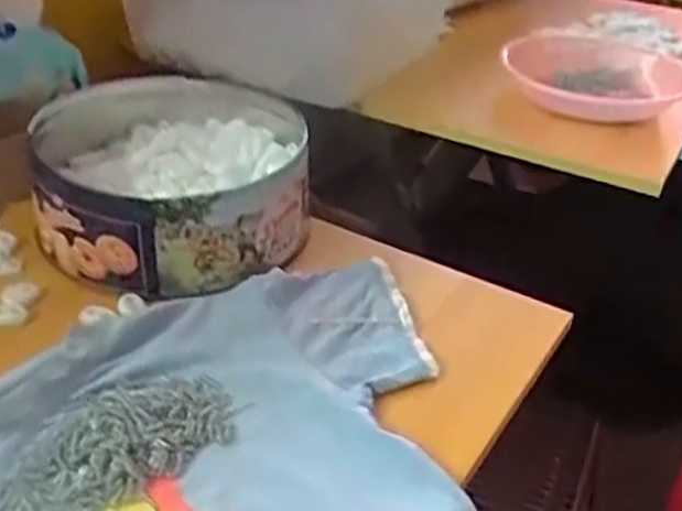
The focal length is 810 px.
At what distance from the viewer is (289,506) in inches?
14.72

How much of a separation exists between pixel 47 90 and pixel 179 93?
13.0cm

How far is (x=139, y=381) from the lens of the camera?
428 mm

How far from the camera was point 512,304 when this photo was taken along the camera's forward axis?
1.760ft

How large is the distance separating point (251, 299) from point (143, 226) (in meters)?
0.08

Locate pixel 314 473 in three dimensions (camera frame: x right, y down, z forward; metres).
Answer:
(-0.013, 0.104, 0.388)

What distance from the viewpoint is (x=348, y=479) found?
0.39m

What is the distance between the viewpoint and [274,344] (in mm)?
470

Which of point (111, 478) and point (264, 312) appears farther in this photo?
point (264, 312)

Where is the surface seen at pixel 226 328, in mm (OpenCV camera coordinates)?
(-66, 42, 471)

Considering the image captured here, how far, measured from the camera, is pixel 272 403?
0.43 meters

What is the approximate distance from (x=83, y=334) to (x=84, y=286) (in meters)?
0.06

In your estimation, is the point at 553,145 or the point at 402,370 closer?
the point at 402,370

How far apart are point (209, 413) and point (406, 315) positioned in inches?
5.50

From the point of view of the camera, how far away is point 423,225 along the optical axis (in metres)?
1.03

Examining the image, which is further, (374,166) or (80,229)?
(374,166)

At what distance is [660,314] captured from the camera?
3.050 ft

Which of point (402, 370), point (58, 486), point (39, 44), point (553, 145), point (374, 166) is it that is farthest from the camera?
point (374, 166)

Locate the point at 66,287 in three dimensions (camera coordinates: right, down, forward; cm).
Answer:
(-17.1, 2.0, 50.6)

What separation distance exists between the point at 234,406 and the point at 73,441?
0.08 m

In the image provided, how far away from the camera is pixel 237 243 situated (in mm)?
504

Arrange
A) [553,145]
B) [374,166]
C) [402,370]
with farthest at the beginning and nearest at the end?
1. [374,166]
2. [553,145]
3. [402,370]

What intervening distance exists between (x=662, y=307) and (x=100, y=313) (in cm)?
66.9
